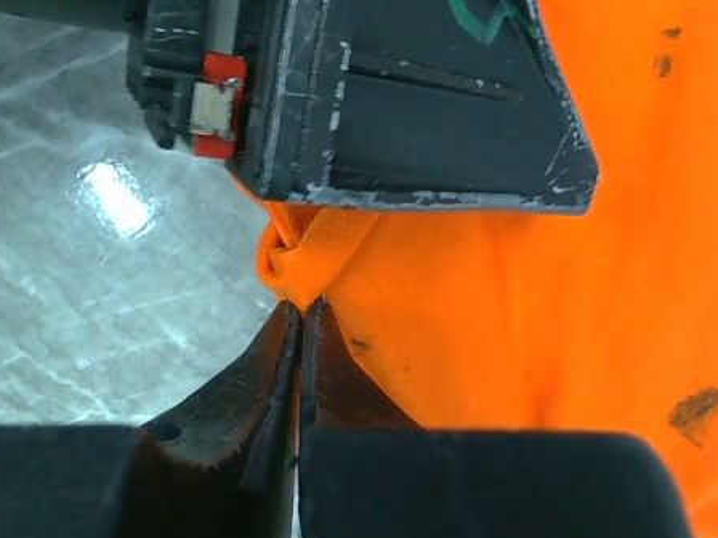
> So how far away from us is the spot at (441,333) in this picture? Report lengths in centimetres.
20.5cm
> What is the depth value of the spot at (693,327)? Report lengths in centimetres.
21.0cm
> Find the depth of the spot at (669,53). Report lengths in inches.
7.8in
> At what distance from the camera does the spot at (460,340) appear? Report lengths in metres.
0.207m
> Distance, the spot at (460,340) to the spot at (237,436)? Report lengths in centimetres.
14.1cm
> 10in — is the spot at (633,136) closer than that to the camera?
yes
